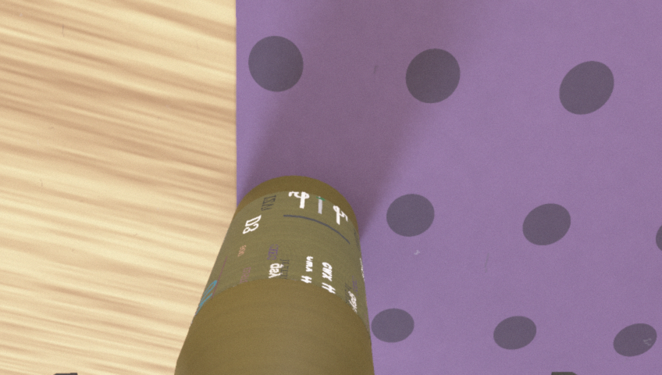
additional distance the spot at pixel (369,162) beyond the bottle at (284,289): 2.6 inches
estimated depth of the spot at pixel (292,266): 5.2 inches
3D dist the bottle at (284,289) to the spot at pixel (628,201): 6.0 inches
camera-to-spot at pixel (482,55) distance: 6.8 inches
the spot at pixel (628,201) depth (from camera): 7.7 inches
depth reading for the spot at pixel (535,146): 7.3 inches
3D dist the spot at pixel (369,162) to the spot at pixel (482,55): 2.2 inches
